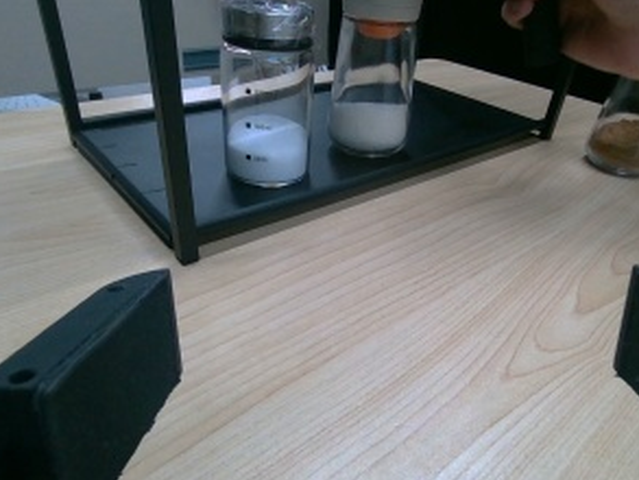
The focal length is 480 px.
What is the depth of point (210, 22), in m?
1.588
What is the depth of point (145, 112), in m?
0.439
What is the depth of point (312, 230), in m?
0.326
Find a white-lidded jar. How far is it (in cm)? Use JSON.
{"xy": [371, 86], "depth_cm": 37.5}
